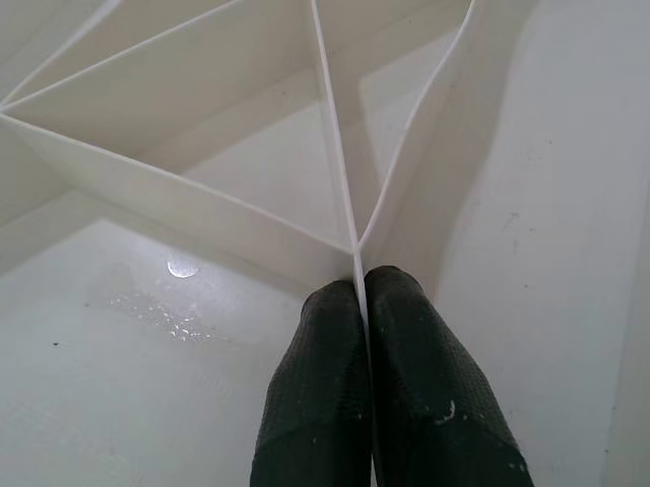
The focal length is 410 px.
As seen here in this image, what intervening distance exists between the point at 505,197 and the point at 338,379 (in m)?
0.09

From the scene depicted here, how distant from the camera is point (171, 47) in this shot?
128 mm

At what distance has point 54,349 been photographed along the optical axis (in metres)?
0.11

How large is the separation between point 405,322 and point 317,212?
6.2 centimetres

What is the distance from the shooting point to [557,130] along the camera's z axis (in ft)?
0.44

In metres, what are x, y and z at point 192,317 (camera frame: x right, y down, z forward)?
(-0.037, 0.022, 0.113)

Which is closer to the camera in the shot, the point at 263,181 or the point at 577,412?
the point at 577,412

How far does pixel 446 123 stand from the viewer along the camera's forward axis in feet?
0.46

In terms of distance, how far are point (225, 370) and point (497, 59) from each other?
0.14 meters

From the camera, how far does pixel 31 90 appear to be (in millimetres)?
132

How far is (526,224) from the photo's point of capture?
119 mm

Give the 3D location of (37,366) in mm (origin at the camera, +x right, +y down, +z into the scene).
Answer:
(-79, 35, 113)

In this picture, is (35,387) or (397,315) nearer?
(397,315)

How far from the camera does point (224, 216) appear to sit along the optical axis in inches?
4.22

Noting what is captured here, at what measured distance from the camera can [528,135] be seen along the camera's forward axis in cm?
13.4

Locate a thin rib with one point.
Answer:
(335, 152)

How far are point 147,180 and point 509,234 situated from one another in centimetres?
10.1
